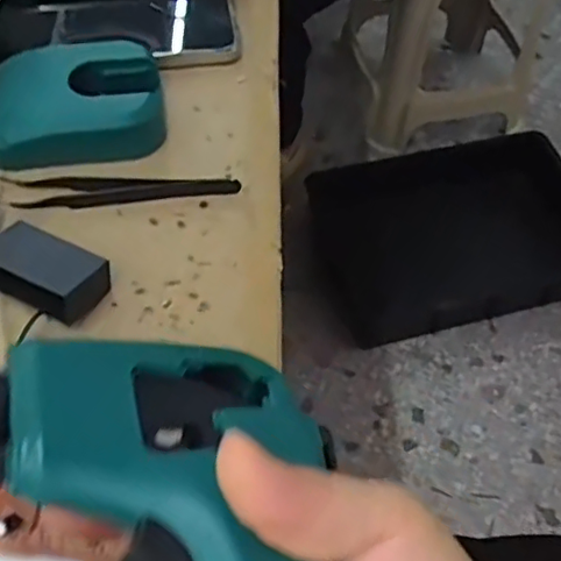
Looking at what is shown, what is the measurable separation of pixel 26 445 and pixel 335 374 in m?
0.997

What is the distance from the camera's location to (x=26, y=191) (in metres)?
0.336

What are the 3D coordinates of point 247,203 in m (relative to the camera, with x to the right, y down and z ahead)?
(-0.016, -0.038, 0.339)

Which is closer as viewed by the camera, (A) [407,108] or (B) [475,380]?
(B) [475,380]

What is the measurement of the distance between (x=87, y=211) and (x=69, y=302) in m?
0.068

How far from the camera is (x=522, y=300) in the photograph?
4.020 feet

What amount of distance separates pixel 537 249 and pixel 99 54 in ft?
3.324

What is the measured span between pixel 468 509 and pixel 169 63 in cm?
86.5

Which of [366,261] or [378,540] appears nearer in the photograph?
[378,540]

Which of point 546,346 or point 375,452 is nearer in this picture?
point 375,452

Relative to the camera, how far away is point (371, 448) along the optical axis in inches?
42.56

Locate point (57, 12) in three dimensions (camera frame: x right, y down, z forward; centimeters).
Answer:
(-14.3, -17.3, 45.3)

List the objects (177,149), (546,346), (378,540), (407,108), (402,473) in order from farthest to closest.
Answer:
(407,108) → (546,346) → (402,473) → (177,149) → (378,540)

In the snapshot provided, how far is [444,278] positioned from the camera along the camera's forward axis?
1.251 metres

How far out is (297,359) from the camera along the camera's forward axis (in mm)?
1174

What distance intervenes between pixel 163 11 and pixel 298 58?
779mm

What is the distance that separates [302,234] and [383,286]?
187 millimetres

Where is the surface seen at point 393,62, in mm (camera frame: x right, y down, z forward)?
(226, -433, 1358)

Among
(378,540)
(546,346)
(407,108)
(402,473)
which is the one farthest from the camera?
(407,108)

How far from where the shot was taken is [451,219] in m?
1.249

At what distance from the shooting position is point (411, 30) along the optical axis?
1303 millimetres

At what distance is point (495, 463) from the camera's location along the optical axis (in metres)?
1.060

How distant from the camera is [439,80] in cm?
161.6
